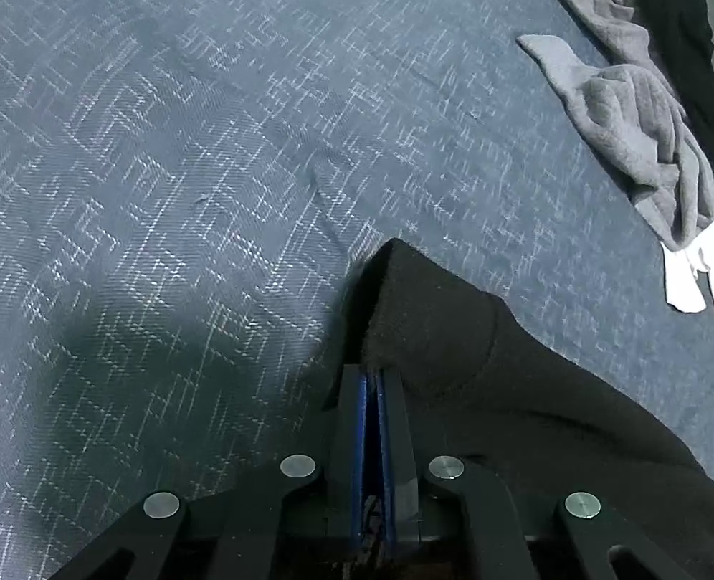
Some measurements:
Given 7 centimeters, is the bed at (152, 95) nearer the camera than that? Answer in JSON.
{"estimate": false}
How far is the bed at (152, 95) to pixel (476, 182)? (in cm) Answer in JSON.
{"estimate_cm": 18.0}
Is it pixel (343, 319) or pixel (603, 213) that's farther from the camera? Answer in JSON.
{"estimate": "pixel (603, 213)"}
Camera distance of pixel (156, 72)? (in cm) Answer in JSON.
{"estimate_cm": 16.6}
